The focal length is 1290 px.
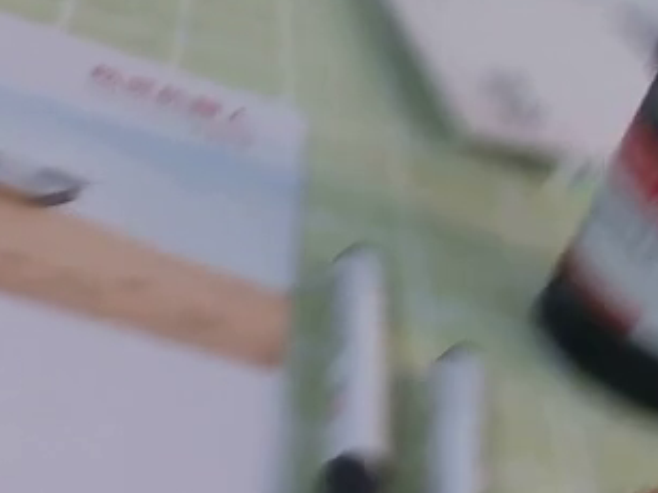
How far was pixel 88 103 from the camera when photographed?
492mm

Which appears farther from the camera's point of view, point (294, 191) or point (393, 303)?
point (294, 191)

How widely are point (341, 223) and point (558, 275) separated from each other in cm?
8.1

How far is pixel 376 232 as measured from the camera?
482 millimetres

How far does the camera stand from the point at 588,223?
447 millimetres

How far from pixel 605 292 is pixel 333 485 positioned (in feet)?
0.457

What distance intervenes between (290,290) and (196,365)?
0.060 meters

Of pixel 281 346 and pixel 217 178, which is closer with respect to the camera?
pixel 281 346

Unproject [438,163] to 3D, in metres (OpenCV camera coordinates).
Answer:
(0.046, -0.035, 0.548)

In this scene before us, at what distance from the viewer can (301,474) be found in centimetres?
35.4

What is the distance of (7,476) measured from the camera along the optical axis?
317 millimetres

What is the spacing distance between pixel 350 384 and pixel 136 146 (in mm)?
150

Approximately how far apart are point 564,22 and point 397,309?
31.3cm

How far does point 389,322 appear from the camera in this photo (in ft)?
1.421

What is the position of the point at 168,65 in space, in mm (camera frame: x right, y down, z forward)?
(-67, -75, 543)

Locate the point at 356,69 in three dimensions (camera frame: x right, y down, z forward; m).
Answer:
(0.013, -0.082, 0.604)

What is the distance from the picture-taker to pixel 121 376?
0.364 metres

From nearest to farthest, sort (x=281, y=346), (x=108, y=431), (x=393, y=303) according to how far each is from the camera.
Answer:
(x=108, y=431)
(x=281, y=346)
(x=393, y=303)

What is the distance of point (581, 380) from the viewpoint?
0.444 meters

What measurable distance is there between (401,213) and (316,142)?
5.2 centimetres

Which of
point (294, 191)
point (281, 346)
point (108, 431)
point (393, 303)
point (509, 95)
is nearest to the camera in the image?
point (108, 431)

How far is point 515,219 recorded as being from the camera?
528 millimetres
